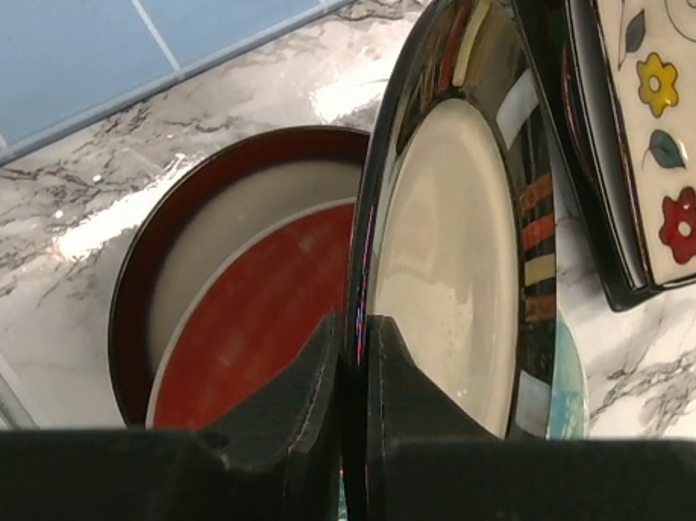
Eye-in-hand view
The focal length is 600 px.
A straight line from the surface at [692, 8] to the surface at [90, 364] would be 0.369m long.
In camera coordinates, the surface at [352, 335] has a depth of 0.120m.
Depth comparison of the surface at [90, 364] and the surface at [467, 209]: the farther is the surface at [90, 364].
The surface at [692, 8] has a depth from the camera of 0.317m.
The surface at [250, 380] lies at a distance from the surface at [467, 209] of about 0.130m.
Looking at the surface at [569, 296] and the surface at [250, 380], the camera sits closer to the surface at [250, 380].
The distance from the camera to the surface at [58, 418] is 0.285m.
